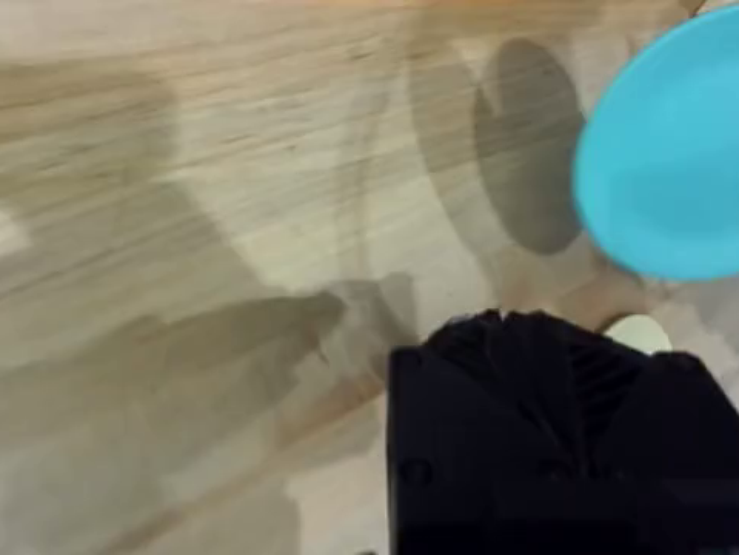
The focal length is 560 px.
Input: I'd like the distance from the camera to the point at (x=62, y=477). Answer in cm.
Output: Its depth is about 18.8 cm.
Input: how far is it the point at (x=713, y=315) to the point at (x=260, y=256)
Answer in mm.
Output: It comes to 393 mm.
